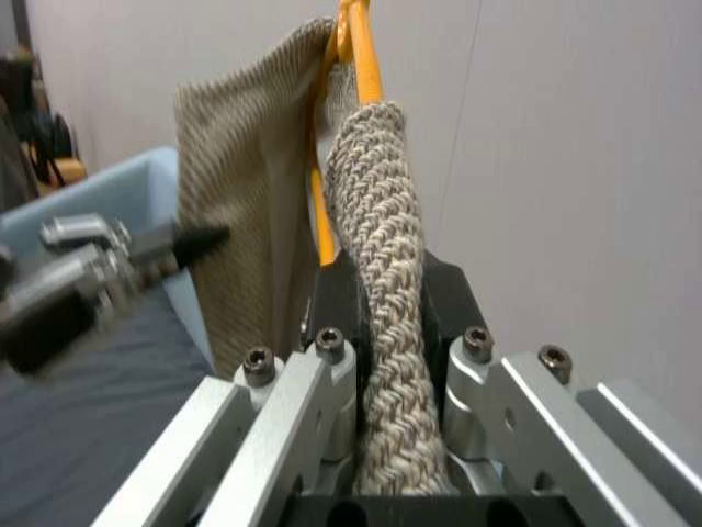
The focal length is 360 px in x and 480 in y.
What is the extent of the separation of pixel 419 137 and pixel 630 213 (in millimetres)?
313

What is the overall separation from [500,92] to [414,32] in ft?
0.556

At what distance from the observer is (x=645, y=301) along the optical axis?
42.8cm

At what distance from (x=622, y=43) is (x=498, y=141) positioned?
160 millimetres

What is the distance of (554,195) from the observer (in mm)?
482

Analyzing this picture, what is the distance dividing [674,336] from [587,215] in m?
0.139

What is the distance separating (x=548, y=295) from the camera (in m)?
0.511

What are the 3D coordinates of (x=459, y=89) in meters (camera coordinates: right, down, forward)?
(0.171, -0.204, 0.548)

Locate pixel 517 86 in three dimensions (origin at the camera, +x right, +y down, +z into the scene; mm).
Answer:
(233, -185, 488)

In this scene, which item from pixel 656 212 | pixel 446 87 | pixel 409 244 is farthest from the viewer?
pixel 446 87

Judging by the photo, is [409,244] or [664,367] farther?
[664,367]

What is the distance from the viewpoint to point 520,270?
0.536 meters

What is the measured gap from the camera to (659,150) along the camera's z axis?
396 millimetres

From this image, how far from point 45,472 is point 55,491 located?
49 mm

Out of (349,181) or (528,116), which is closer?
(349,181)

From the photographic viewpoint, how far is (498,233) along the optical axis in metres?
0.550

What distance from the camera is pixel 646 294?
42.6cm

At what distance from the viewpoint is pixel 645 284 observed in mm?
425

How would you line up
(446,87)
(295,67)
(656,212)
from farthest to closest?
(446,87)
(656,212)
(295,67)

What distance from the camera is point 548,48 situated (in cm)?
45.2

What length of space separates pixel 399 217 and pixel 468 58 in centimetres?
49.4

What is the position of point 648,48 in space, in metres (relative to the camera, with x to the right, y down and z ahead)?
(0.331, -0.179, 0.388)
